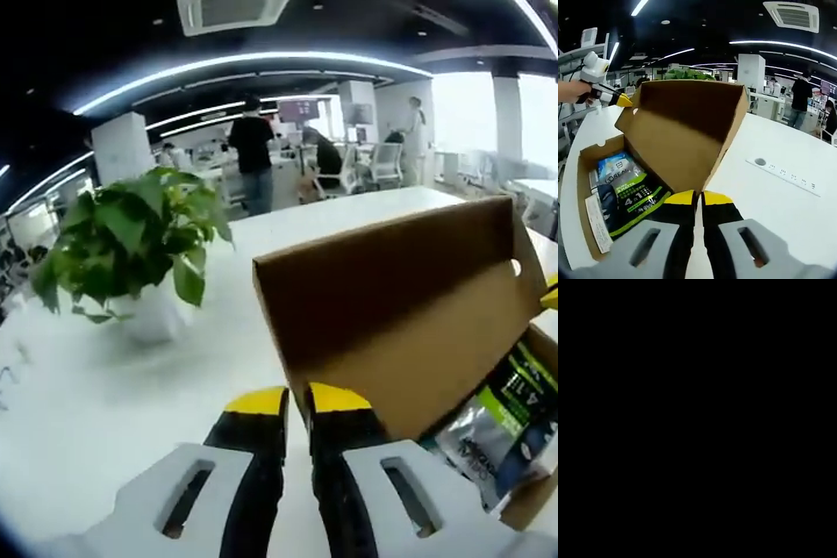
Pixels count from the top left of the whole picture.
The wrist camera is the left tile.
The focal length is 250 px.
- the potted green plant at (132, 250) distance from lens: 0.23 meters.
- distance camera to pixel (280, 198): 2.96 meters.
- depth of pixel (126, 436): 0.25 meters.
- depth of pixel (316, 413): 0.08 meters.
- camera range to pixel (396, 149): 2.65 meters.
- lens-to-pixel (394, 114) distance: 4.57 meters.
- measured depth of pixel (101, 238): 0.25 meters.
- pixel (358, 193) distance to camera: 2.79 meters.
